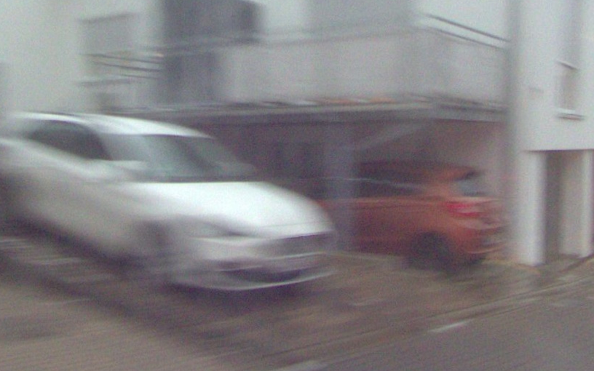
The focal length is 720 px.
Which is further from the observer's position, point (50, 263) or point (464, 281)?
point (464, 281)

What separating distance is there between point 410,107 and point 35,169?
447 centimetres

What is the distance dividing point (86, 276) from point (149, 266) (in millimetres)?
672

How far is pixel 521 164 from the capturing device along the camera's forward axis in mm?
11369

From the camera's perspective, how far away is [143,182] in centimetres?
683

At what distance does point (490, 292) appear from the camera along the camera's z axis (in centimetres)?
880

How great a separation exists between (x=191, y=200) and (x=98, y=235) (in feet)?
4.35

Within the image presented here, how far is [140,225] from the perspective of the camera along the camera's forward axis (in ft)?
22.3

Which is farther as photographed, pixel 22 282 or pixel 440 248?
pixel 440 248

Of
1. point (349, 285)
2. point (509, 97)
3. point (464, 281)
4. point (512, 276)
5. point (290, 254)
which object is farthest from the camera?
point (509, 97)

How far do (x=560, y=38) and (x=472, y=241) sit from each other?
439cm

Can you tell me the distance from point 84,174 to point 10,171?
5.25ft

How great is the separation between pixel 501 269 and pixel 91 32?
418 inches

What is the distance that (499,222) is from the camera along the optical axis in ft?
32.6

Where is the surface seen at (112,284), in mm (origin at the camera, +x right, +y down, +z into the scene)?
(-1735, 898, 6642)

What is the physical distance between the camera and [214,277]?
20.8 feet

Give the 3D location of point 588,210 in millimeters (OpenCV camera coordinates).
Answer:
(5483, 459, 14738)

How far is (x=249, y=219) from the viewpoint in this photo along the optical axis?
6474 millimetres

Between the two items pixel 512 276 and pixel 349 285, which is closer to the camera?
pixel 349 285

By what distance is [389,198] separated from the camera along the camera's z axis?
32.8ft

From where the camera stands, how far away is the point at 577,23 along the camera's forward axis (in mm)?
13499

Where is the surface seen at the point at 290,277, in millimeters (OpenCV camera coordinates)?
(-74, 805, 6657)

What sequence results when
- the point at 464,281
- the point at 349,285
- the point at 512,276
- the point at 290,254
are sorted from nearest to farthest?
the point at 290,254 → the point at 349,285 → the point at 464,281 → the point at 512,276
